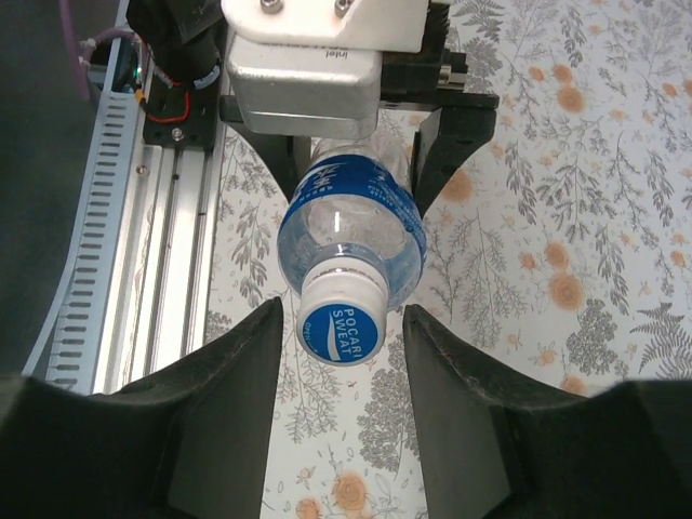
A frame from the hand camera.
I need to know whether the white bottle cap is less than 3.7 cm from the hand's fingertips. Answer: Yes.
